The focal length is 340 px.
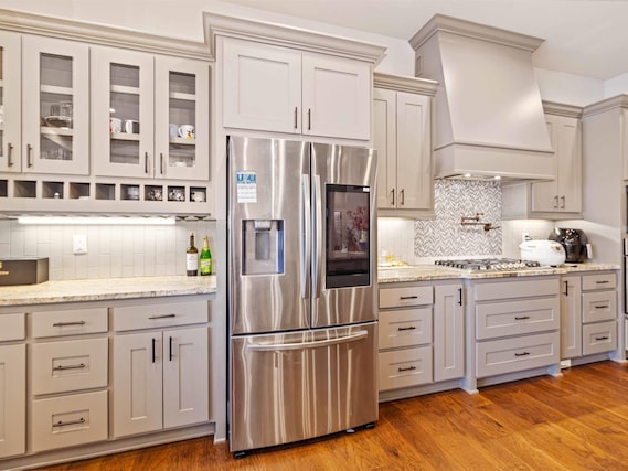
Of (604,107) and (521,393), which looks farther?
(604,107)

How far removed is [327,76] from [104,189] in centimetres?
155

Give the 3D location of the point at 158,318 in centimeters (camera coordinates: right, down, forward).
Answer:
(-87, 46, 192)

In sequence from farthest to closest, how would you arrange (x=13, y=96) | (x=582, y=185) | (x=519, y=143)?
(x=582, y=185) > (x=519, y=143) > (x=13, y=96)

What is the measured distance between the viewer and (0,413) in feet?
5.62

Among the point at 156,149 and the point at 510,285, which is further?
the point at 510,285

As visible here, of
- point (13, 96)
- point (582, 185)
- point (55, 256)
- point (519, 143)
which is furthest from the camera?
point (582, 185)

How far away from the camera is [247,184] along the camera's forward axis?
73.0 inches

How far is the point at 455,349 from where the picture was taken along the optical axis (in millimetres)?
2553

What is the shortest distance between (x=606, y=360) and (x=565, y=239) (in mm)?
1199

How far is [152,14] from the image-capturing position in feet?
8.14

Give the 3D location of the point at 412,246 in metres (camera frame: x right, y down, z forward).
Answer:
(0.90, 0.10, 3.13)

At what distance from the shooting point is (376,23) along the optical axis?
2.86 metres

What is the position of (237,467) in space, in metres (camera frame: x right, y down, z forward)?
(-0.40, 1.21, 1.79)

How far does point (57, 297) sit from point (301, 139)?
1.56m

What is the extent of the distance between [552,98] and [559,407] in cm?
310

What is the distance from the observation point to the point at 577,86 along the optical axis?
377 centimetres

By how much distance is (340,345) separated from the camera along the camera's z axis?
2012 millimetres

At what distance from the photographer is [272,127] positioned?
2.04 metres

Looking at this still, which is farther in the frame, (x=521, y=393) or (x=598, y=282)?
(x=598, y=282)

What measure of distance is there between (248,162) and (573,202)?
338 centimetres

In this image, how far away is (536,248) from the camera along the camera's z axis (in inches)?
120

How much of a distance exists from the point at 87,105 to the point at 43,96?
23cm
